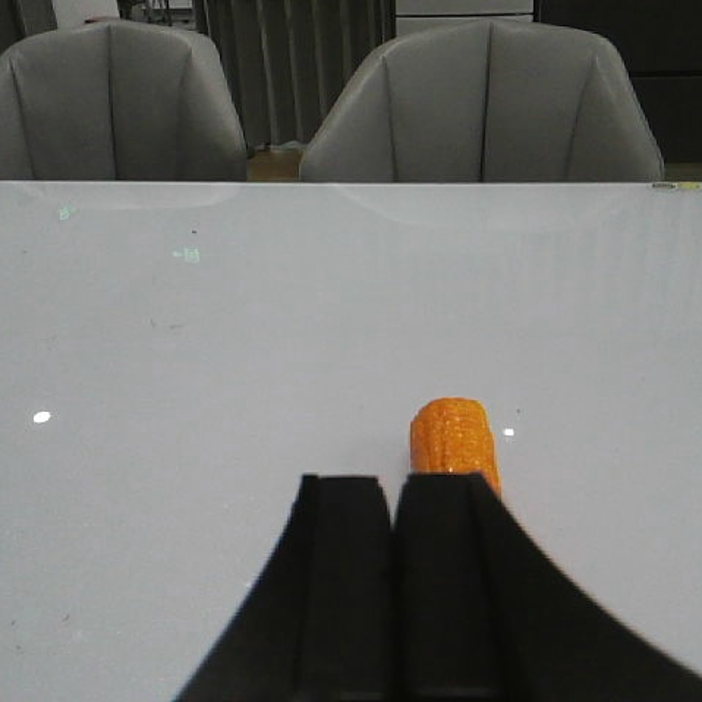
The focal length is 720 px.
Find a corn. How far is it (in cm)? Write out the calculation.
Pixel: (450, 431)
Edge pixels: (411, 446), (493, 446)
Size in pixels = 493 - 411 = 82 px
True size: about 4.2 cm
Distance from the camera = focal length * true size / size in pixels = 720 * 4.2 / 82 = 36.9 cm
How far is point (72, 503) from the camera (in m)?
0.39
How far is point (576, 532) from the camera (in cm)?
35.9
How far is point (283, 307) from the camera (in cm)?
59.0
